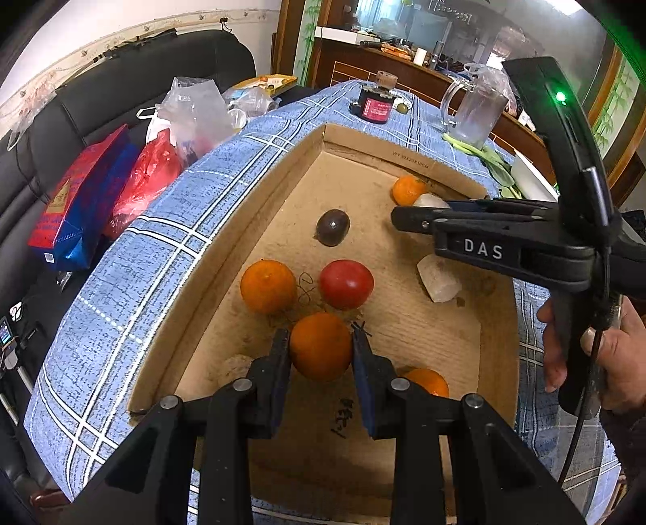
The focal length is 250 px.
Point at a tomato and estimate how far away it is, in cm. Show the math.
Position in the image: (346, 283)
Edges: (322, 270), (367, 298)
Apparent span = sqrt((367 - 322)^2 + (298 - 270)^2) = 53 px
Real span ≈ 3.1 cm
Depth = focal length * real span / apparent span = 250 * 3.1 / 53 = 14.6 cm
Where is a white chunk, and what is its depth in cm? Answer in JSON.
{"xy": [443, 285], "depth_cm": 15.6}
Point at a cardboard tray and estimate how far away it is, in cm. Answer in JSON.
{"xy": [321, 465], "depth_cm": 10.6}
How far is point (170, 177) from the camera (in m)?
0.477
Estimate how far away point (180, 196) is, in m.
0.179
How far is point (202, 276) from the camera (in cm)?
12.5
